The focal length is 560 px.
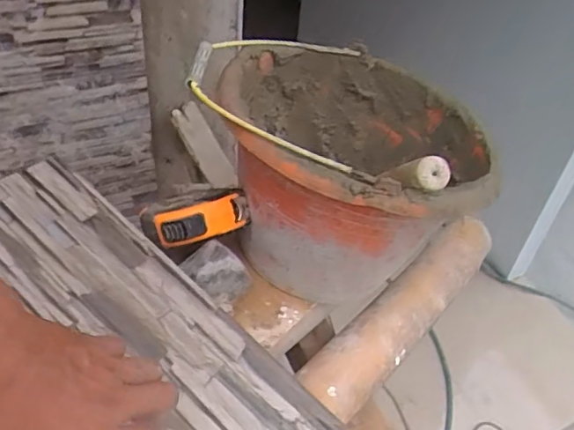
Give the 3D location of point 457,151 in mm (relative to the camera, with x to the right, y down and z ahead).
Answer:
(193, -72, 641)

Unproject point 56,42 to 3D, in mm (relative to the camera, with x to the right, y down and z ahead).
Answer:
(-349, -261, 856)

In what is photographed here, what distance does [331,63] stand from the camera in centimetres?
67.5

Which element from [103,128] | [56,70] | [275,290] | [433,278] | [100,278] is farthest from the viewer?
[103,128]

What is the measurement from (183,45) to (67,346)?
76.8 cm

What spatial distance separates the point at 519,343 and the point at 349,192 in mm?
2412

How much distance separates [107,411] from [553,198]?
9.030 feet

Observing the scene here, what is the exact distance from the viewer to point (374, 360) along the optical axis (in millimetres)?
610

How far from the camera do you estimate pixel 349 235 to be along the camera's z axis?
534mm

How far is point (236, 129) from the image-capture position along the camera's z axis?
498 mm

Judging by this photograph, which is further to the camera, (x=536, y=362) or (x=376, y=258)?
(x=536, y=362)

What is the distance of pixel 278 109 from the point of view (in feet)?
2.22

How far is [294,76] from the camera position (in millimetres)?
661

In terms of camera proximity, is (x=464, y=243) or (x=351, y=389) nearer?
(x=351, y=389)

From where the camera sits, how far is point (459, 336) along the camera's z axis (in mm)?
2560

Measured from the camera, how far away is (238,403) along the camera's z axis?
1.556 ft

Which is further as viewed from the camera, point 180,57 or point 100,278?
point 180,57

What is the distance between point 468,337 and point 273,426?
2.31m

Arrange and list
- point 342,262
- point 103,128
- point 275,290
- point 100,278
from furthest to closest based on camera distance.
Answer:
1. point 103,128
2. point 275,290
3. point 342,262
4. point 100,278

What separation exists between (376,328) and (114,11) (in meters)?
0.62

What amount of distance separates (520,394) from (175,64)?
2.08 meters

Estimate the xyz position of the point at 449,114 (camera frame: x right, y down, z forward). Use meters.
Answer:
(0.189, -0.116, 0.656)

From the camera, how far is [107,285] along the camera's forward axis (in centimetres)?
50.5
